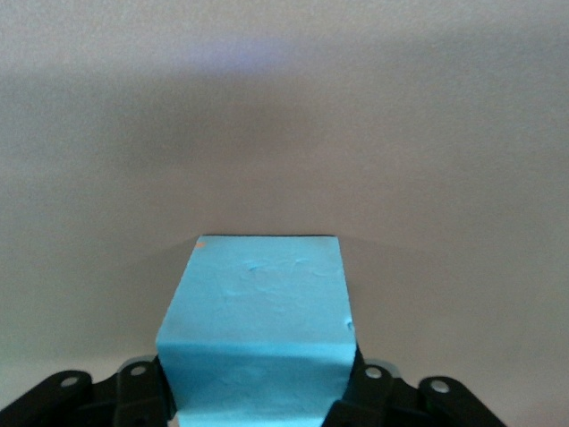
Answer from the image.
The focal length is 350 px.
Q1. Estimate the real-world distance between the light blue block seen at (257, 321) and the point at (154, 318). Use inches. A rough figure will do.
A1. 3in

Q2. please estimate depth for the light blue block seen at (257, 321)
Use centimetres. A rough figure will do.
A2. 11cm

